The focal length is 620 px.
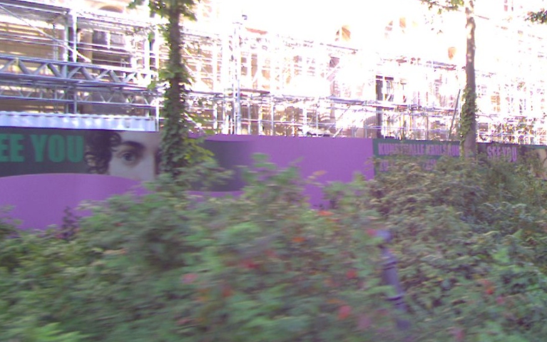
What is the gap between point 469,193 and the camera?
7315 millimetres

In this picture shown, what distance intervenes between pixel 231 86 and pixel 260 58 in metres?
1.89

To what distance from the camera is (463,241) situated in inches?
245

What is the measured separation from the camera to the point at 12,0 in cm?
1811

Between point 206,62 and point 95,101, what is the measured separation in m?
5.88

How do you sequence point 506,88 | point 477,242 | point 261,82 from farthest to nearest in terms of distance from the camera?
1. point 506,88
2. point 261,82
3. point 477,242

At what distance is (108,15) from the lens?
1976cm

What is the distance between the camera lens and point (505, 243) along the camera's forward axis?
6.52 meters

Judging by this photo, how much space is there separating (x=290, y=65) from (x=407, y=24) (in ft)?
19.9

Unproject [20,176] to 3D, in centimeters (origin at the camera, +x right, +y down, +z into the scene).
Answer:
(-325, 5, 864)

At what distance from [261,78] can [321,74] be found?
2.47 m

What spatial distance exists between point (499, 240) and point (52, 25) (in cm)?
1722

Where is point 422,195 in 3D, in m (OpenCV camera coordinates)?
(1.66, 0.27, 6.78)

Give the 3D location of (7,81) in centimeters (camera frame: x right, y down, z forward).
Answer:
(-715, -237, 1797)

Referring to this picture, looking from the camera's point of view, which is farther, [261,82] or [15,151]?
[261,82]

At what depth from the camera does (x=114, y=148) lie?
9341 millimetres

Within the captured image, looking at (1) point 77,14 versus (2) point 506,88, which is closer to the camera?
(1) point 77,14

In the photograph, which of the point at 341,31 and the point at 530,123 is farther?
the point at 341,31

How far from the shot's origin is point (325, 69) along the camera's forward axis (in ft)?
83.2

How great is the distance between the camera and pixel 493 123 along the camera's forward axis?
35.4 metres

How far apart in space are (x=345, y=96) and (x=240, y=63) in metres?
4.09

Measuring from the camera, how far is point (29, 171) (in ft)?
28.6

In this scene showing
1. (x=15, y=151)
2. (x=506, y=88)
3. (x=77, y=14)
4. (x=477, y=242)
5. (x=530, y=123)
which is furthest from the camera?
(x=506, y=88)
